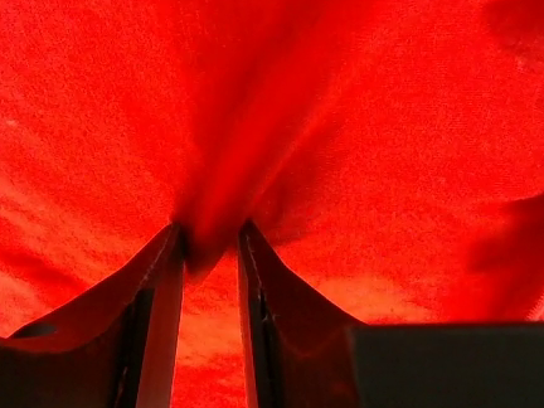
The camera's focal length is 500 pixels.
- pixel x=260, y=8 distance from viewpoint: 10.6 cm.
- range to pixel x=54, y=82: 11.4 cm.
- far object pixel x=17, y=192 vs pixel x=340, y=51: Pixel x=17, y=192.
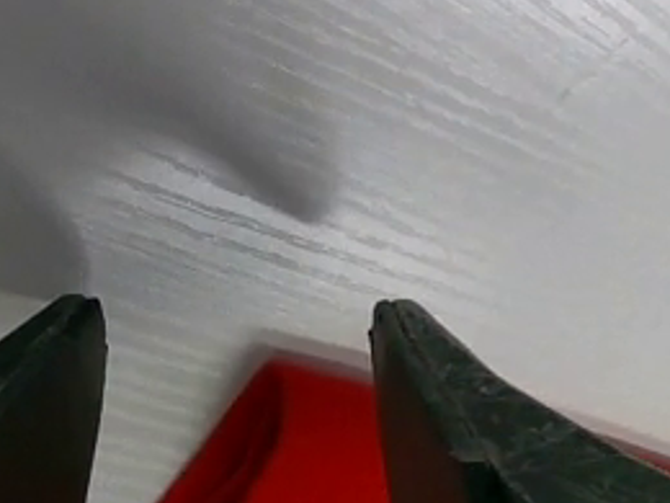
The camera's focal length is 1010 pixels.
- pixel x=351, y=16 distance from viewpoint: 13.9 cm.
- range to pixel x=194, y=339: 16.5 cm.
